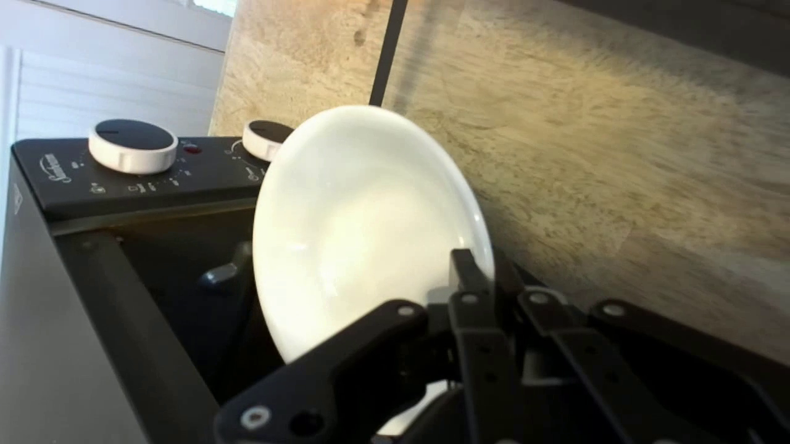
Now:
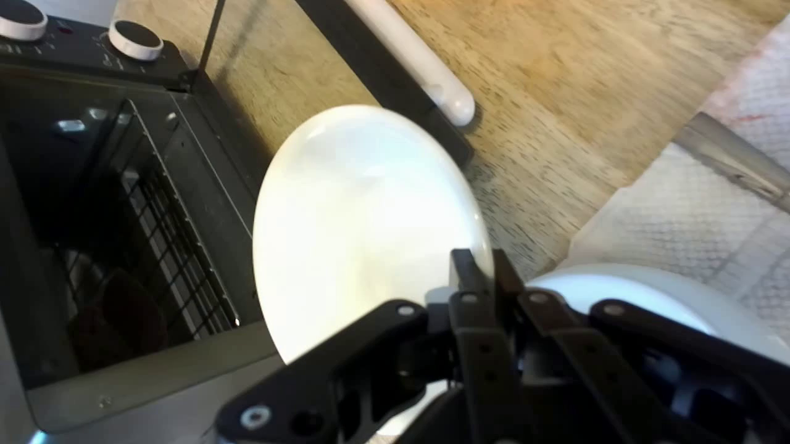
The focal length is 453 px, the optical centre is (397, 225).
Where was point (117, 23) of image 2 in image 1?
[251, 125]
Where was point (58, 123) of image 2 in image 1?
[206, 274]
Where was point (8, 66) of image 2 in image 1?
[144, 213]
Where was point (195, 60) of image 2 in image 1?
hidden
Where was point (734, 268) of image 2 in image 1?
out of view
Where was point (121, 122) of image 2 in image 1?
hidden
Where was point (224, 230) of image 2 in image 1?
hidden
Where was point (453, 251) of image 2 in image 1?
moved
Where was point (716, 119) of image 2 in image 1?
out of view
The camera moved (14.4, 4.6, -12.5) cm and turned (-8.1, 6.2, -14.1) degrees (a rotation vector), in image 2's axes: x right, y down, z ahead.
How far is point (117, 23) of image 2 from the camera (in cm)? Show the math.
In image 1: (251, 125)
Lens distortion: small
Corrected for the turn = (251, 125) rotated by (8.1, -6.2, 14.1) degrees = (227, 8)
Disparity in x = 227 − 117 = 110 px
Pixels from centre = 227 − 397 = -170 px
Depth = (focal length × move right − pixels from centre × move ahead) / disparity = (453 × 14.4 − (-170) × (-12.5)) / 110 = (6523.2 − 2125) / 110 = 4398.2 / 110 = 40.0 cm
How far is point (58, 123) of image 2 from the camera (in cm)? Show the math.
In image 1: (206, 274)
Lens distortion: small
Corrected for the turn = (206, 274) rotated by (8.1, -6.2, 14.1) degrees = (147, 154)
Disparity in x = 147 − 58 = 89 px
Pixels from centre = 147 − 397 = -250 px
Depth = (focal length × move right − pixels from centre × move ahead) / disparity = (453 × 14.4 − (-250) × (-12.5)) / 89 = (6523.2 − 3125) / 89 = 3398.2 / 89 = 38.2 cm
